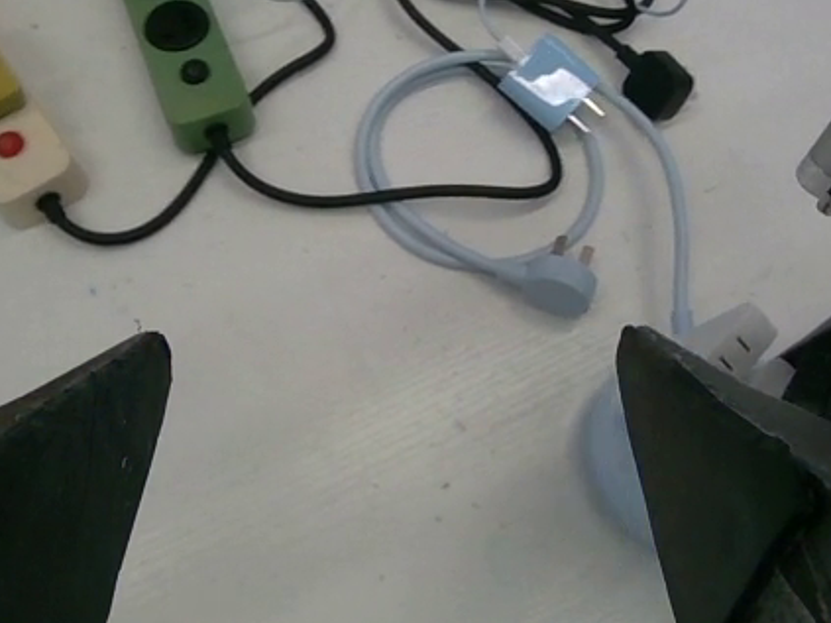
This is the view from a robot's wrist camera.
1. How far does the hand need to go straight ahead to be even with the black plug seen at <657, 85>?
roughly 275 mm
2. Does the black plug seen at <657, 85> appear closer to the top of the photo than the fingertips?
yes
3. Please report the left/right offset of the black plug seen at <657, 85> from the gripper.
right by 140 mm
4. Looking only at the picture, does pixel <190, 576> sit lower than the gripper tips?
yes
